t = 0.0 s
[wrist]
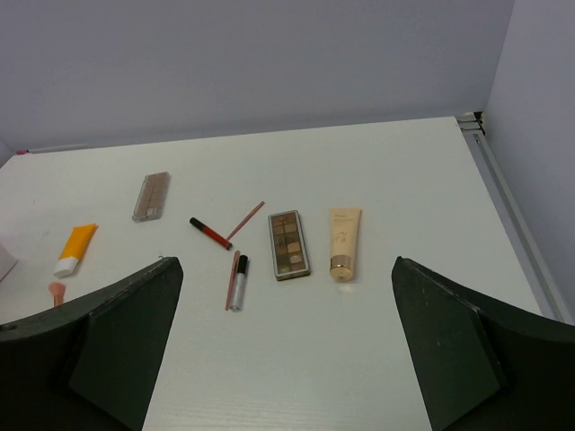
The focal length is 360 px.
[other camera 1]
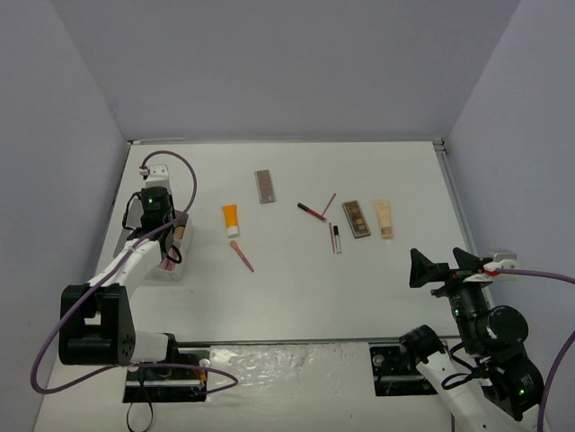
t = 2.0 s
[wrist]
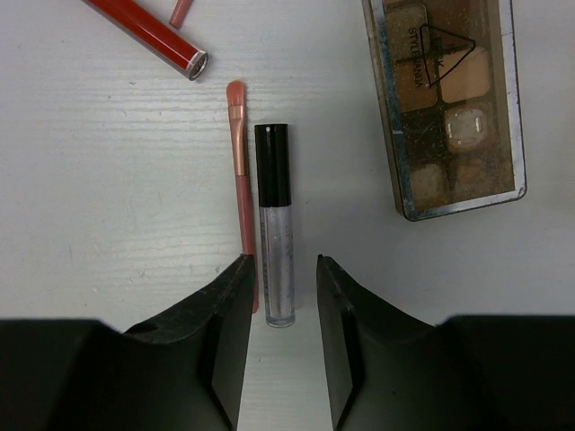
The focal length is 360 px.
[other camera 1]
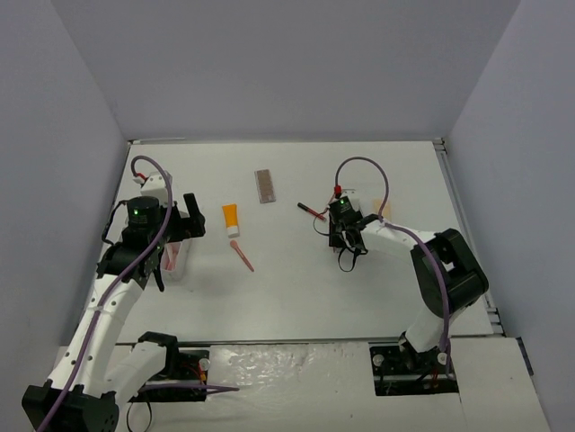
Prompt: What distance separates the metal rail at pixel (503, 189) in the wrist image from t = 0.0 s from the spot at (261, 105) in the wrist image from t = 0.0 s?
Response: 19.9 inches

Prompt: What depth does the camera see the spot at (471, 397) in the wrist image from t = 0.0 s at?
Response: 3.3 inches

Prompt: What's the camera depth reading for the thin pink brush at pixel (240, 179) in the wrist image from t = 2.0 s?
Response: 6.1 inches

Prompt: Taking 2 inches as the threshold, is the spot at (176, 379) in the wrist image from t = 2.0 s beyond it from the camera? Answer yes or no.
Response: Yes

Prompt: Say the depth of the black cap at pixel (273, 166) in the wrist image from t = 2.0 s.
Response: 5.7 inches

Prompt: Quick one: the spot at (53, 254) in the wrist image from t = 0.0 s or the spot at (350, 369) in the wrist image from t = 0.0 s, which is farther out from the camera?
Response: The spot at (53, 254) in the wrist image from t = 0.0 s

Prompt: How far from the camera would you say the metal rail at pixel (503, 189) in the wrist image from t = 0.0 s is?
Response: 23.5 inches

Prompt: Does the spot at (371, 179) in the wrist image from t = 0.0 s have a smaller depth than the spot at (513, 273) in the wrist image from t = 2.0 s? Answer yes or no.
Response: No

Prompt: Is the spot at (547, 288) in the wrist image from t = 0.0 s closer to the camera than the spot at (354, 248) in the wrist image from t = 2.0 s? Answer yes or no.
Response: No

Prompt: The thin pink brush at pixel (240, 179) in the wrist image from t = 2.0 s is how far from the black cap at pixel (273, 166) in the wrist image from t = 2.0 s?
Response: 0.7 inches

